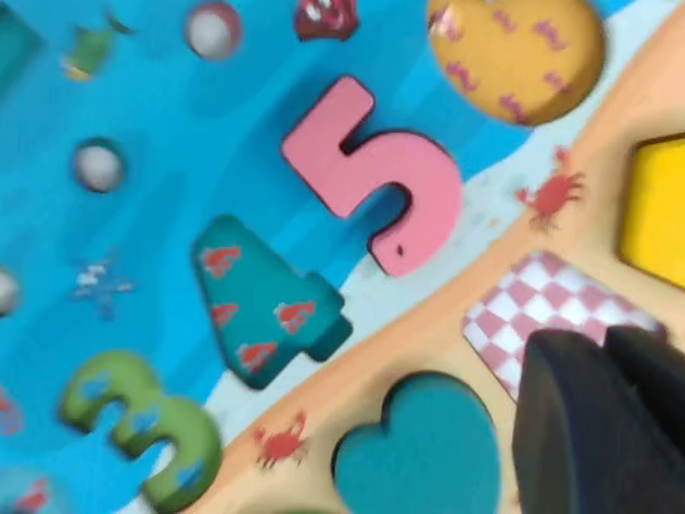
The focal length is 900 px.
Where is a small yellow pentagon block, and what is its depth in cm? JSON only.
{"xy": [670, 216], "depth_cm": 16.8}
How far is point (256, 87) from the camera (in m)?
0.175
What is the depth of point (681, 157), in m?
0.165
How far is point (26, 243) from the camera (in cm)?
19.3
